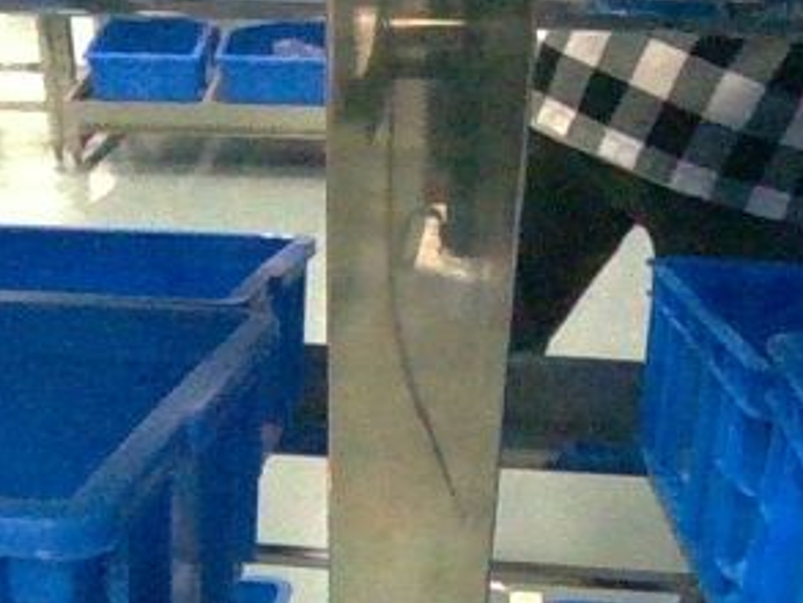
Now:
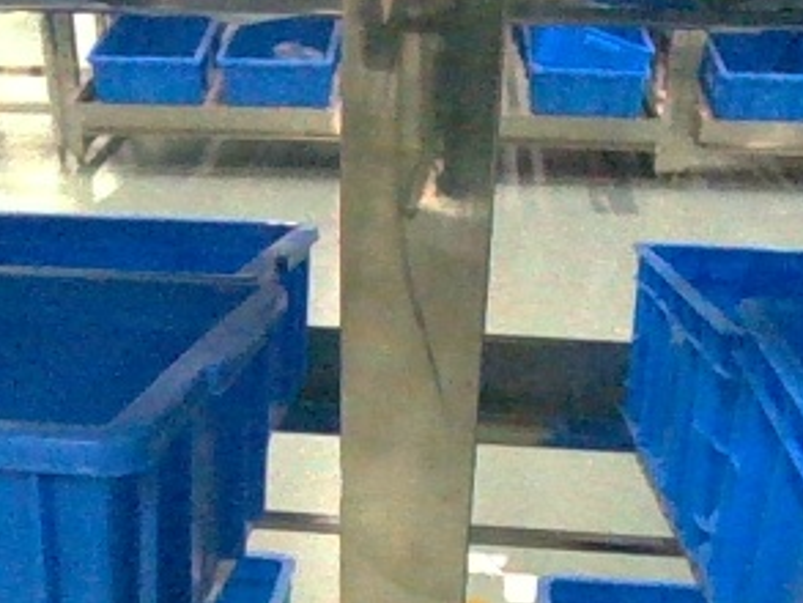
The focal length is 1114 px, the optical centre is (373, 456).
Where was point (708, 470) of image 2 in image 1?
[733, 513]
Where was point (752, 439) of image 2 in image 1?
[785, 489]
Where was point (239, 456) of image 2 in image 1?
[227, 501]
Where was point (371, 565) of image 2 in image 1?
out of view
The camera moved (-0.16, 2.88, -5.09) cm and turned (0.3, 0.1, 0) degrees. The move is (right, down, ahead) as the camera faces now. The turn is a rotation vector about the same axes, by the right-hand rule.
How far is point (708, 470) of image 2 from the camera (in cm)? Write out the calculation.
Match in image 1: (733, 513)
Lens distortion: small
Corrected for the turn = (733, 513) rotated by (-0.3, -0.1, 0) degrees = (731, 519)
Shift in y = 519 − 470 = 49 px
Pixels from centre = 519 − 456 = 63 px
Depth = (focal length × move down − pixels from centre × move ahead) ÷ shift = (1114 × 2.88 − 63 × (-5.09)) ÷ 49 = (3208.32 − (-320.67)) ÷ 49 = 3528.99 ÷ 49 = 72.0 cm
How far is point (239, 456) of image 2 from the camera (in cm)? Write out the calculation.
Match in image 1: (227, 501)
Lens distortion: small
Corrected for the turn = (227, 501) rotated by (-0.3, -0.1, 0) degrees = (225, 507)
Shift in y = 507 − 456 = 51 px
Pixels from centre = 507 − 456 = 51 px
Depth = (focal length × move down − pixels from centre × move ahead) ÷ shift = (1114 × 2.88 − 51 × (-5.09)) ÷ 51 = (3208.32 − (-259.59)) ÷ 51 = 3467.91 ÷ 51 = 68.0 cm
